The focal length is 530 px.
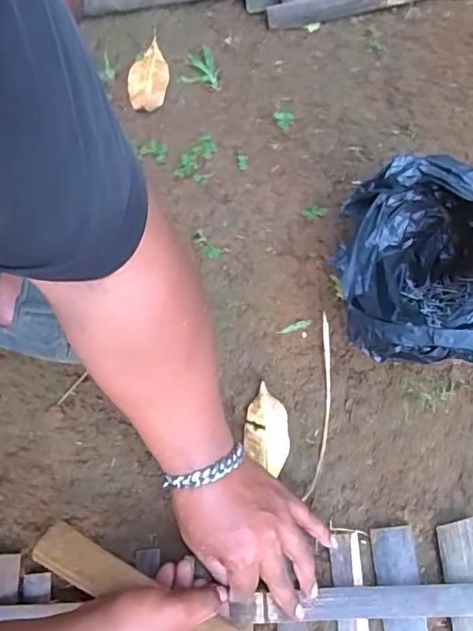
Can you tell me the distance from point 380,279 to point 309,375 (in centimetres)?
12.1

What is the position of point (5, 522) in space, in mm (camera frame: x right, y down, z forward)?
(-223, 201, 519)

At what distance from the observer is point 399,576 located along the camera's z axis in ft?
1.490

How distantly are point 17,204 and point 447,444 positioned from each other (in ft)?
1.468

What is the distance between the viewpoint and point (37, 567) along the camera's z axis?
49.8cm

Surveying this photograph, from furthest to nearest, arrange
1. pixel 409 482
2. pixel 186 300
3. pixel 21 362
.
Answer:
pixel 21 362
pixel 409 482
pixel 186 300

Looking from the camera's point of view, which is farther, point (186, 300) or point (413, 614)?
point (413, 614)

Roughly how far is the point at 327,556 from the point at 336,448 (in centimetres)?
10.2

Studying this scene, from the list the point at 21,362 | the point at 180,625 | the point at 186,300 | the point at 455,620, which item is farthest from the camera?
the point at 21,362

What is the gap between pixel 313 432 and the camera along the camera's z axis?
0.520 m

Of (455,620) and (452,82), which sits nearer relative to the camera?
(455,620)

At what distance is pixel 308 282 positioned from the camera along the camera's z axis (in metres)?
0.584

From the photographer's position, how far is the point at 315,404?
1.741 feet

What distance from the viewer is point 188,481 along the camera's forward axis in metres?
0.410

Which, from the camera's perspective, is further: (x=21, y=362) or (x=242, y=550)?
(x=21, y=362)

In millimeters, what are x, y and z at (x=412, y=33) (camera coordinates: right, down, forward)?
(226, -356, 697)

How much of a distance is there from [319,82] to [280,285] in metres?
0.283

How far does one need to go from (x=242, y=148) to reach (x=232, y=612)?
51.2 cm

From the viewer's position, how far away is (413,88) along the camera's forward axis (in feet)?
2.194

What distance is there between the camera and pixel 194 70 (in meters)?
0.709

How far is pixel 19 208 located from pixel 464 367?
0.453 metres

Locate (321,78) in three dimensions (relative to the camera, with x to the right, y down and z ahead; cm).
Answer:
(10.8, -29.5, 69.1)

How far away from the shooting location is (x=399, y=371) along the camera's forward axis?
1.742 ft
